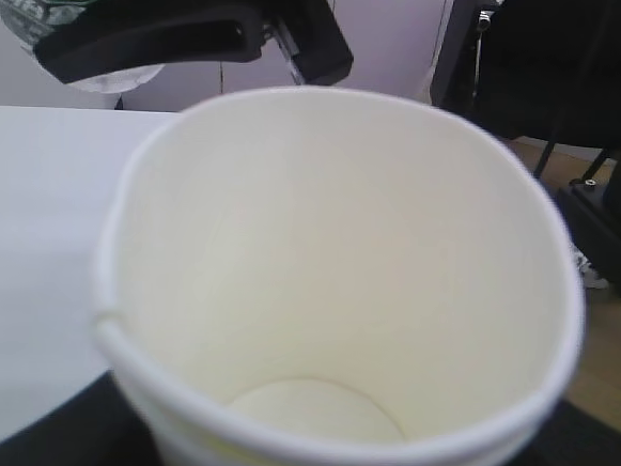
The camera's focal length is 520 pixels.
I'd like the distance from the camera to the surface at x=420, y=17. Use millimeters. 1614 millimeters.
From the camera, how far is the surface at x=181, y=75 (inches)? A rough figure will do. 64 inches.
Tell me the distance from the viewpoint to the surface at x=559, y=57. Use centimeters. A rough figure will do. 141 centimeters.
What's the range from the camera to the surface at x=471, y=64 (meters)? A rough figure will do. 1.44 meters.
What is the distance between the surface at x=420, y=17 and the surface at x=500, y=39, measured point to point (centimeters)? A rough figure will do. 32 centimeters.
